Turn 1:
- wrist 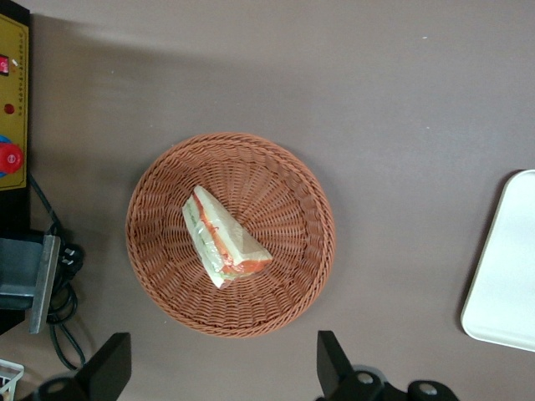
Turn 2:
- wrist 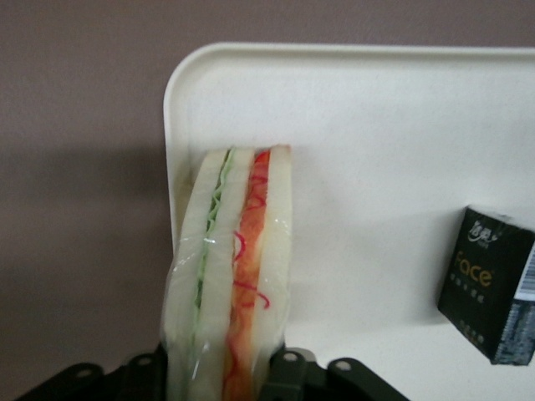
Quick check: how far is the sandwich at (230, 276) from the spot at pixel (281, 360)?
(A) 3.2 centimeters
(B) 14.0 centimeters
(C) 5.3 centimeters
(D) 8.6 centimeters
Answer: A
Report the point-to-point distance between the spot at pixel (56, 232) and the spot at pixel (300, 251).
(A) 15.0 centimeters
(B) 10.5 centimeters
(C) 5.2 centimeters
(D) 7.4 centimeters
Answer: A
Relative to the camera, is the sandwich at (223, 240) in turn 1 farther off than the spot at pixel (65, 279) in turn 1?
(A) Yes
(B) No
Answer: B
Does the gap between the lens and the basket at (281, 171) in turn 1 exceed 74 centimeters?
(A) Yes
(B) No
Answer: B
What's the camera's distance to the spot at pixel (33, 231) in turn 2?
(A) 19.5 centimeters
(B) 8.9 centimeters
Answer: A
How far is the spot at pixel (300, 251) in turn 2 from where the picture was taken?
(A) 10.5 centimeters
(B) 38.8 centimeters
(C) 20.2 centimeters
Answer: C
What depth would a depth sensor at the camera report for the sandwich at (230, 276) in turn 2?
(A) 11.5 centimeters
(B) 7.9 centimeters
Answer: A
